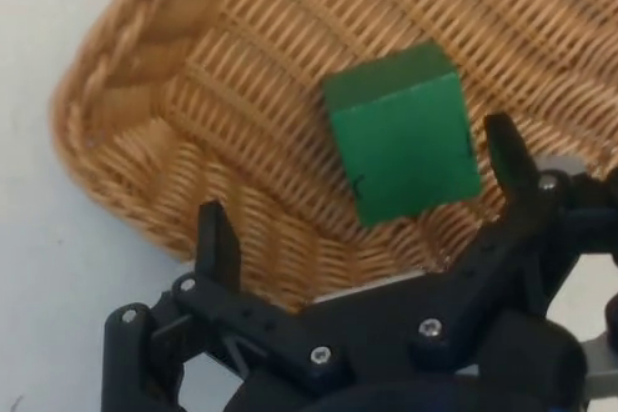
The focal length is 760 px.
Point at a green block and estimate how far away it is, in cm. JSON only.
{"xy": [395, 107], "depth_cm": 27.9}
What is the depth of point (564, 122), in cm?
31.8
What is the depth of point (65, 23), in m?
0.333
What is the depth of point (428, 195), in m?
0.297
